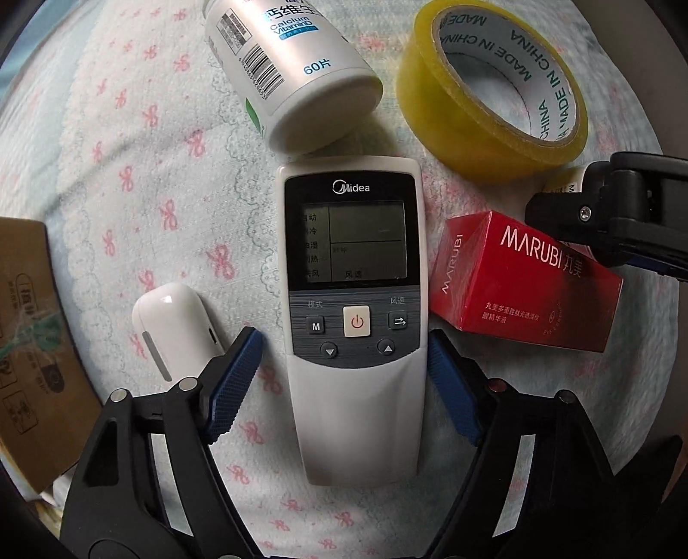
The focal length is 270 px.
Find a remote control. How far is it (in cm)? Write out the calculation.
Pixel: (355, 318)
Edge pixels: (283, 324), (427, 318)
Span in the image = sqrt((427 - 283)^2 + (324 - 318)^2) = 144 px
True span ≈ 5.6 cm
Distance = focal length * true span / span in the image = 270 * 5.6 / 144 = 10.5 cm
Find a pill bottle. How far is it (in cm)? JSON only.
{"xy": [288, 73], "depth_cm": 6.6}
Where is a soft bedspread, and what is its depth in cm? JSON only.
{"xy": [129, 181], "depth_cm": 10.4}
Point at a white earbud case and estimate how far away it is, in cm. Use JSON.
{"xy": [176, 329], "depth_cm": 9.5}
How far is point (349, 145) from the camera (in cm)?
11.1
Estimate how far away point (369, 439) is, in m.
0.101
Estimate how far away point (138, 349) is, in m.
0.110
